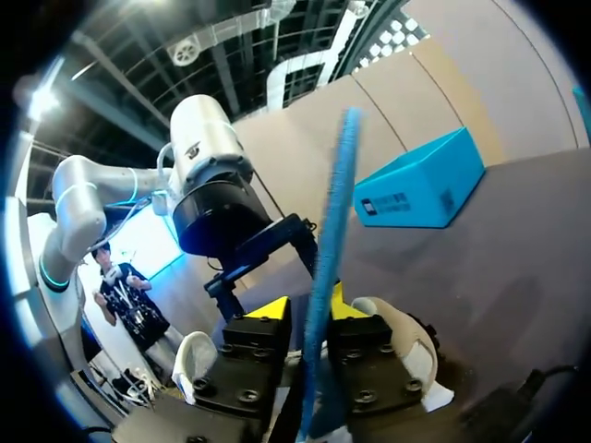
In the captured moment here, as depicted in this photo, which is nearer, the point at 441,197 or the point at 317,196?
the point at 441,197

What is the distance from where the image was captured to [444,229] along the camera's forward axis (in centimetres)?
31.8

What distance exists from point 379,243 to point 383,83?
1.955 metres

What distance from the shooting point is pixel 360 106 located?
165.6 cm

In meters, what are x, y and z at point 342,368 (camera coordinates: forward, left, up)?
(0.060, -0.013, -0.055)

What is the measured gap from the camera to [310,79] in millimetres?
4651

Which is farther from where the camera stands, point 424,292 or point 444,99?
point 444,99

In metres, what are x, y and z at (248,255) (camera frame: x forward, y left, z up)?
(0.180, 0.057, -0.027)

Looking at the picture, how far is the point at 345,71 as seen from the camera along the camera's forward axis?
4451 mm

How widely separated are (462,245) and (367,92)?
200.4cm

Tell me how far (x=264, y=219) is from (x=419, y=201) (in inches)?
12.84

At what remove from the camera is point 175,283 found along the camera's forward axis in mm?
1551

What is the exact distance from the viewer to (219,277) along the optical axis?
0.609 feet

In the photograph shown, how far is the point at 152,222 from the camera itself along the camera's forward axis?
1.493 meters

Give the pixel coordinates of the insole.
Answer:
(330, 268)

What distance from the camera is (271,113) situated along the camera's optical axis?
1.637 meters

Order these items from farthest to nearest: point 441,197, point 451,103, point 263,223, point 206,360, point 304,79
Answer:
point 304,79
point 451,103
point 441,197
point 263,223
point 206,360

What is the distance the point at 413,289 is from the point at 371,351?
22.2cm
